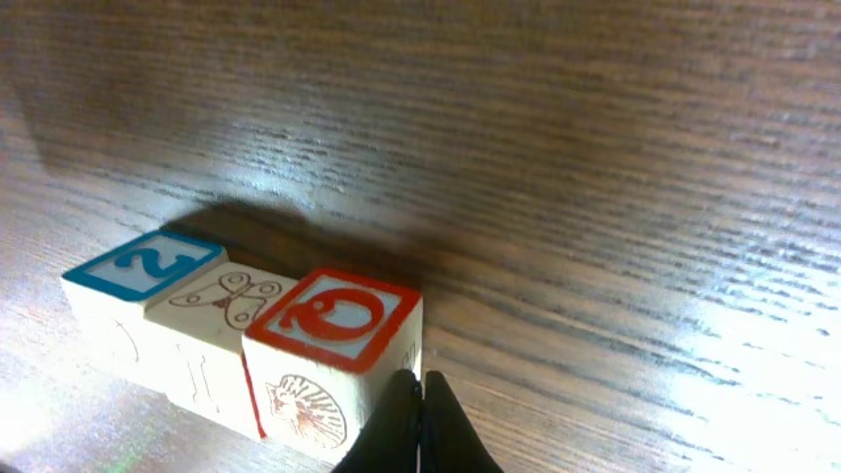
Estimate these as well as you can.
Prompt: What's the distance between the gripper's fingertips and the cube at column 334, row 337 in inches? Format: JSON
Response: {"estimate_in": 0.9}

